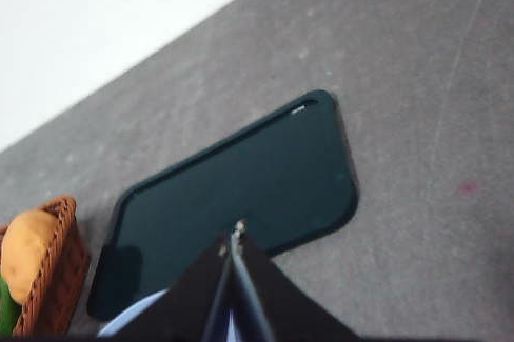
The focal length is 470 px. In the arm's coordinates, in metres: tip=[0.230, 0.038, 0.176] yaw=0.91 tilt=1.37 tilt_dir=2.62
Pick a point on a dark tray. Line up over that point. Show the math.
Dark tray: at (244, 187)
Where the gripper would land: below the picture
Gap right in the picture ≈ -0.083 m
Gap up in the picture ≈ 0.238 m
Picture right, in the arm's axes = (cos(yaw), sin(yaw)) = (cos(0.91), sin(0.91)) = (0.614, 0.790)
Picture up, in the arm's axes = (-sin(yaw), cos(yaw)) = (-0.790, 0.614)
Move = gap right × picture right + gap up × picture up = -0.083 × (0.614, 0.790) + 0.238 × (-0.790, 0.614) = (-0.239, 0.081) m
Target = tip + move = (0.230, 0.038) + (-0.239, 0.081) = (-0.009, 0.119) m
Length of the move = √((-0.239)² + 0.081²) = 0.252 m
Lined up already (within 0.02 m)? 0.252 ≥ 0.02, so no
